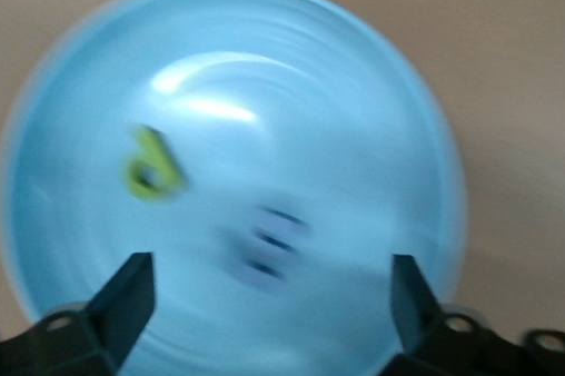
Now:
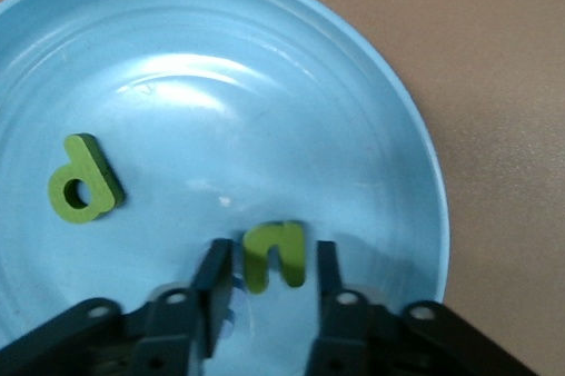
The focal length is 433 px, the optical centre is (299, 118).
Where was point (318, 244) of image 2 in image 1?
on the gripper
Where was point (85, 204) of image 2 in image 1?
[153, 185]
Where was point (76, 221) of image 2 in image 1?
[146, 198]
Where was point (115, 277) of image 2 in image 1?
[175, 242]
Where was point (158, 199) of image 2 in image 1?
[209, 178]
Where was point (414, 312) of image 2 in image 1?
on the gripper
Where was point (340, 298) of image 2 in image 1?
on the gripper
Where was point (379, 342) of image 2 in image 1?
on the gripper
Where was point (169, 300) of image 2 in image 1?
on the gripper
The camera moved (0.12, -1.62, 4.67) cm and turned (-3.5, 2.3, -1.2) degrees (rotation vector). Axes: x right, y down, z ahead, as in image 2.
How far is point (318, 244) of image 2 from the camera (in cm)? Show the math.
In image 1: it moves with the camera, so can't triangulate
Estimated depth: about 15.8 cm
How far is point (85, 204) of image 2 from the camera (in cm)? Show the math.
In image 1: (153, 185)
Lens distortion: small
Corrected for the turn = (153, 185) rotated by (3.5, -2.3, 1.2) degrees = (133, 156)
Disparity in x = 133 - 85 = 48 px
Pixels from centre = 133 - 299 = -166 px
Depth = (focal length * move right - pixels from centre * move ahead) / disparity = (433 * 0.12 - (-166) * 4.67) / 48 = (51.96 - (-775.22)) / 48 = 827.18 / 48 = 17.2 cm
